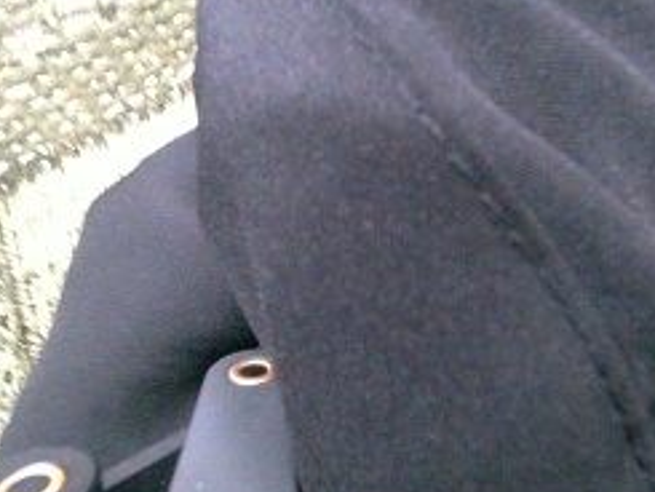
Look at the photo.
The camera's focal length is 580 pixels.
**Can you tell how far the spot at pixel (12, 268) is from the camera? Use a full sentence.**
The range from the camera to the spot at pixel (12, 268) is 28.4 centimeters.

**Check which of the spot at pixel (78, 100) and the spot at pixel (255, 477) is farther from the camera. Use a full sentence.**
Given the spot at pixel (78, 100) and the spot at pixel (255, 477), the farther one from the lens is the spot at pixel (78, 100).

**Tell me how far it is between the spot at pixel (116, 38) and the spot at pixel (81, 167). Use a full sentence.**
From the spot at pixel (116, 38) to the spot at pixel (81, 167) it is 6.8 centimeters.

**Please report the distance between the lens and the spot at pixel (33, 17). Use a full sentence.**
The spot at pixel (33, 17) has a depth from the camera of 25.3 centimeters.

**Taking 18 centimeters as the threshold, is the spot at pixel (116, 38) beyond it from the camera?**
yes

**From the viewpoint of this shot, is the spot at pixel (102, 151) under 20 centimeters away?**
no

**Give me the depth of the spot at pixel (81, 167). Use a full sentence.**
The estimated depth of the spot at pixel (81, 167) from the camera is 30.3 centimeters.

